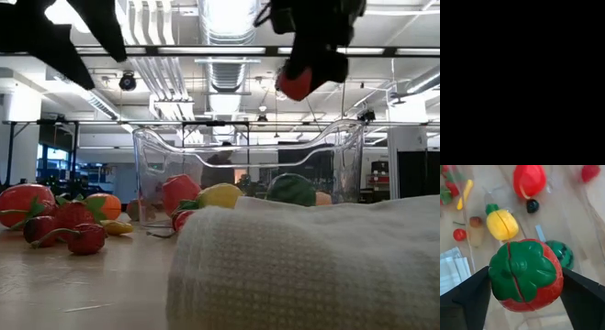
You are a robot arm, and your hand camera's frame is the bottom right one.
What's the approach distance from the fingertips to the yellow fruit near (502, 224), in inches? 5.6 inches from the fingertips.
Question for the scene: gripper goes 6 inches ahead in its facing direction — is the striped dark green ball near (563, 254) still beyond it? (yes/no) No
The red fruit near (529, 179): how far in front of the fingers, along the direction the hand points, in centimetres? 16.6 centimetres ahead.
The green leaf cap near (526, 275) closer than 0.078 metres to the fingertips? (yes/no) Yes
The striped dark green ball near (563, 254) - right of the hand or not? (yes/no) Yes
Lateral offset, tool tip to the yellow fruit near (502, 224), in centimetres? About 2.9 centimetres left, I think.
